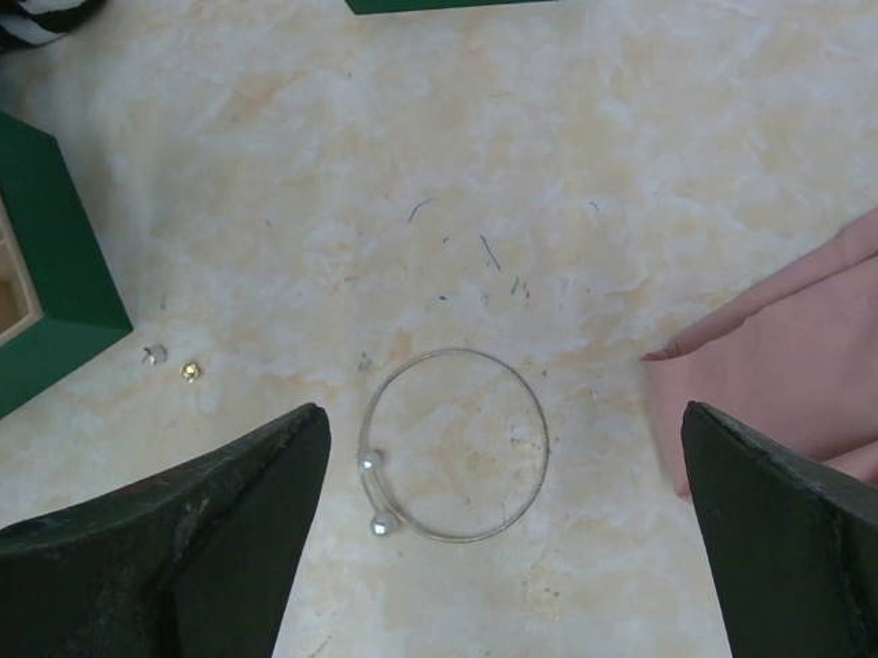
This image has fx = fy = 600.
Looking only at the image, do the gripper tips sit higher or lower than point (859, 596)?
higher

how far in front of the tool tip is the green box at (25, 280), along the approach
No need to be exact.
16 cm

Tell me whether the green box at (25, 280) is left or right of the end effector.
left

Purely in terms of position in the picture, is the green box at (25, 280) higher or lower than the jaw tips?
higher

